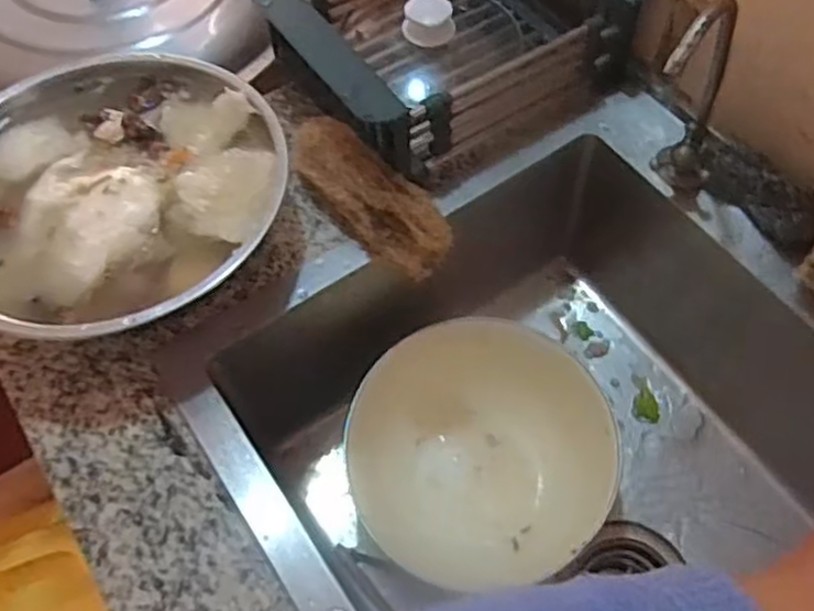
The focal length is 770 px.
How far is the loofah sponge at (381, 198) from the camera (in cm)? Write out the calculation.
Edges: (296, 127), (439, 264)
True size: about 14.6 cm
Size in pixels = sqrt((439 - 296)^2 + (264 - 127)^2) = 198 px
Distance from the camera = focal length * true size / size in pixels = 770 * 14.6 / 198 = 56.8 cm
